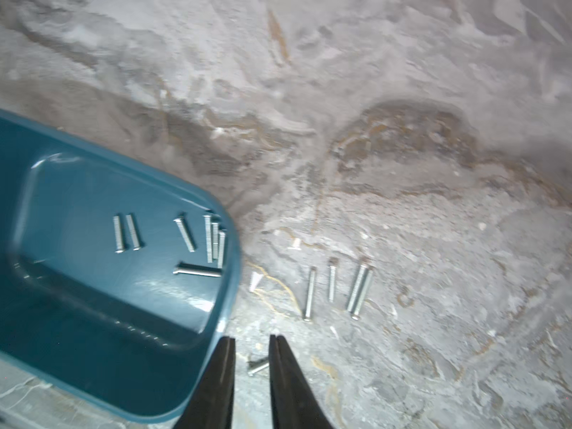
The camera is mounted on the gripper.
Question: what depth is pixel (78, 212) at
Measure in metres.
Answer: Depth: 0.212 metres.

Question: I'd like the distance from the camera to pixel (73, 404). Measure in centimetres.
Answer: Close to 22.1 centimetres.

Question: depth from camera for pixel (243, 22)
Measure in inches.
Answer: It's roughly 8.3 inches from the lens.

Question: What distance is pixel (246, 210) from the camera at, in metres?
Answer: The depth is 0.219 metres.

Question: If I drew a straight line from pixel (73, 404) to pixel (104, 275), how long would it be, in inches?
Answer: I get 5.2 inches.

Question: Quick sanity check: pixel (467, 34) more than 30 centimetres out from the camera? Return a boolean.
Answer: false

